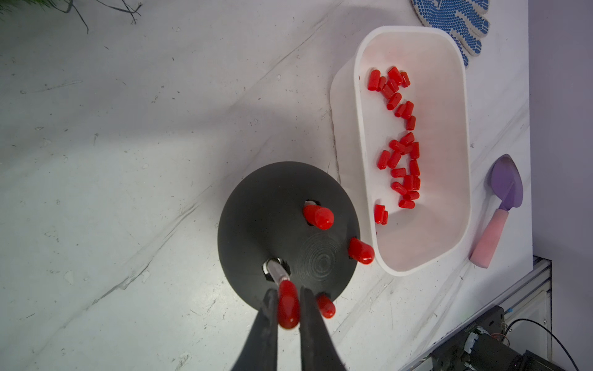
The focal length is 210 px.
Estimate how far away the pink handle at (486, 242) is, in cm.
35.2
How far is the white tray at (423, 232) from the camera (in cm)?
26.6
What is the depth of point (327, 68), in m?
0.255
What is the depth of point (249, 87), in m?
0.222
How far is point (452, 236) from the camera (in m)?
0.270
